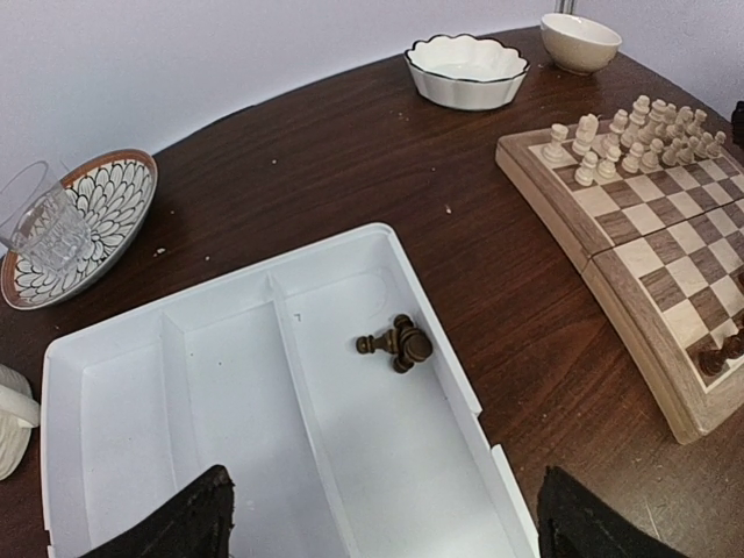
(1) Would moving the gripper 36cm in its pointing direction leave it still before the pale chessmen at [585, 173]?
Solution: No.
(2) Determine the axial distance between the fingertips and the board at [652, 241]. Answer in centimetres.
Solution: I'd say 17.9cm.
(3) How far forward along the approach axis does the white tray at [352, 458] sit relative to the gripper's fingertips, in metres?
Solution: 0.086m from the fingertips.
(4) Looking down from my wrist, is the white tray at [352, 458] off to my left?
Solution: Yes.
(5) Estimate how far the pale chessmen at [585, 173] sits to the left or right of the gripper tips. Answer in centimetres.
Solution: About 15.9cm to the right.
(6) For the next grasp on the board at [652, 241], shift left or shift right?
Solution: Right, as far as I can tell.
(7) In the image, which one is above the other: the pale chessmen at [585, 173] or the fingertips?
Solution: In the image, the pale chessmen at [585, 173] is above the fingertips.
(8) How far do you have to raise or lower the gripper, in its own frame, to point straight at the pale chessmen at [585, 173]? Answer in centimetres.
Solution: Move the gripper 5.8cm up.
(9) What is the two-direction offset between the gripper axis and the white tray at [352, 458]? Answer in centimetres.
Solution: It's 1.9cm to the left and 8.4cm down in the gripper's frame.
